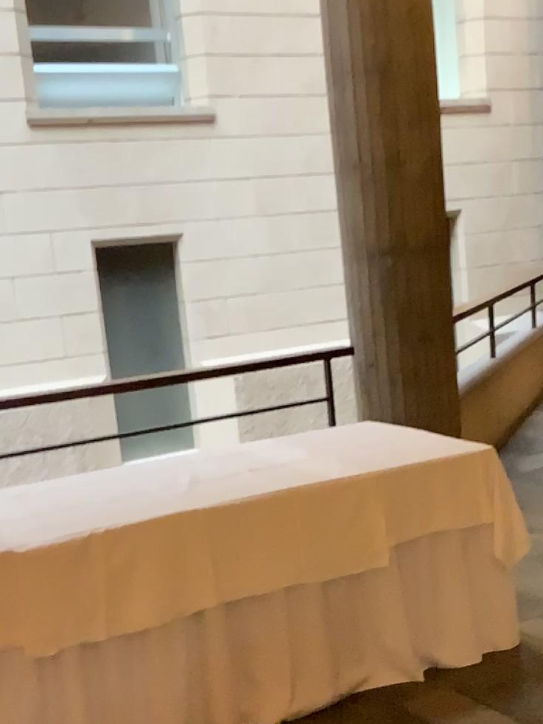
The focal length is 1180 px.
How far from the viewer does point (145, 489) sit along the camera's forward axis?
382 cm

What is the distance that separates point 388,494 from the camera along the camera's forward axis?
388cm

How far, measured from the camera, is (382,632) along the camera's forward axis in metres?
3.88

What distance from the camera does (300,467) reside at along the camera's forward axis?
4.00 metres

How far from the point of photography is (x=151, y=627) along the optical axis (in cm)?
351

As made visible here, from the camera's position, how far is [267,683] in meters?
3.70

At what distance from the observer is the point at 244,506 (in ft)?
12.0

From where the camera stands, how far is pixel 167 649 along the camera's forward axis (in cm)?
355
